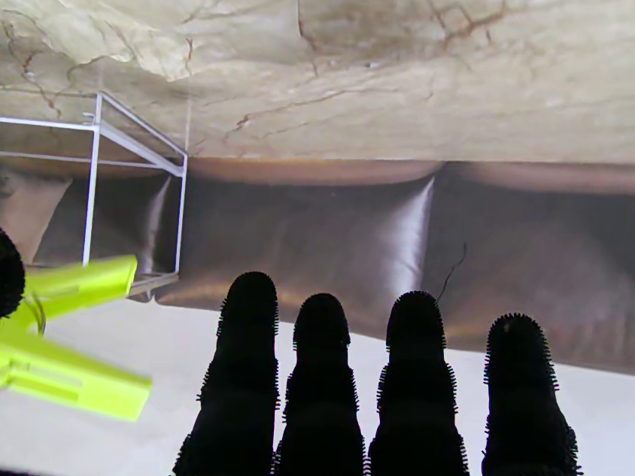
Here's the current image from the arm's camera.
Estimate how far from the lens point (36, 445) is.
~63.1 cm
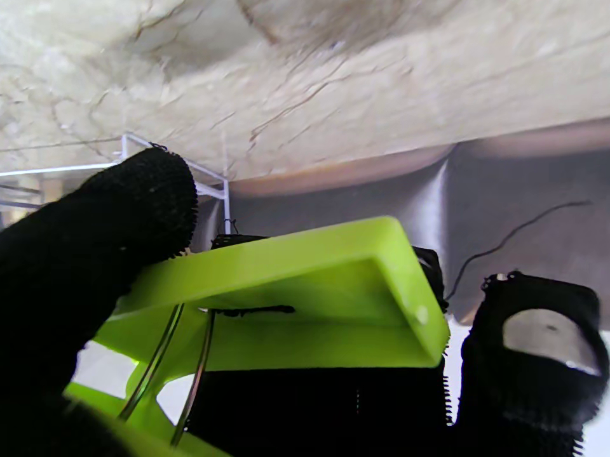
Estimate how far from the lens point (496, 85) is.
~26.3 cm
